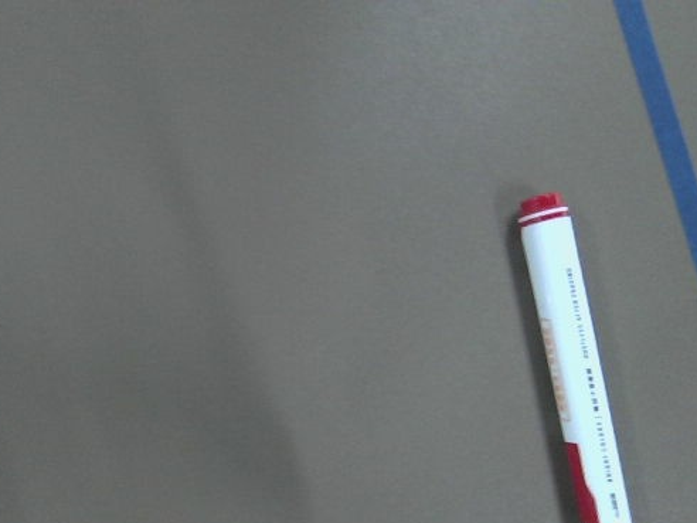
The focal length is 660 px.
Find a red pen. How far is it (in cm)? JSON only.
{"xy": [584, 410], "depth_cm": 21.3}
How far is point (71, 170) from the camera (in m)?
0.219
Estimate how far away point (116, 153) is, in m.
0.220
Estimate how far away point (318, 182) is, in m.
0.224
